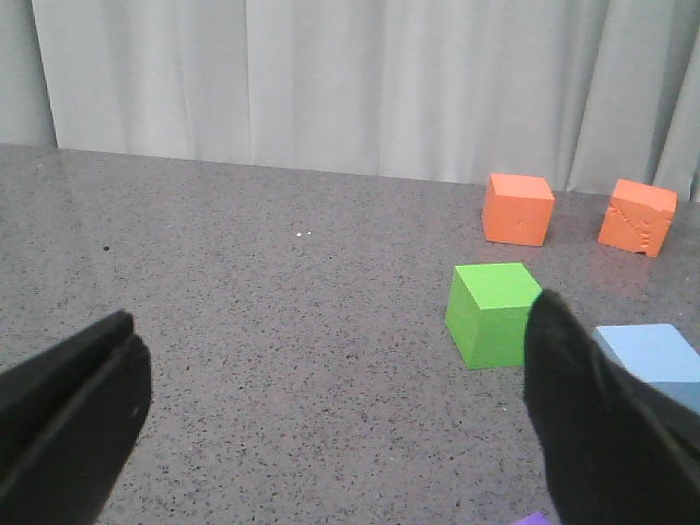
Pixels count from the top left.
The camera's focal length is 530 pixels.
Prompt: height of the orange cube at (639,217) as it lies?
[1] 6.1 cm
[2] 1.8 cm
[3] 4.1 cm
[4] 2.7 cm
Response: 1

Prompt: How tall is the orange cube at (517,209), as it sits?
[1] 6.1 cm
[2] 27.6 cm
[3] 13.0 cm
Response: 1

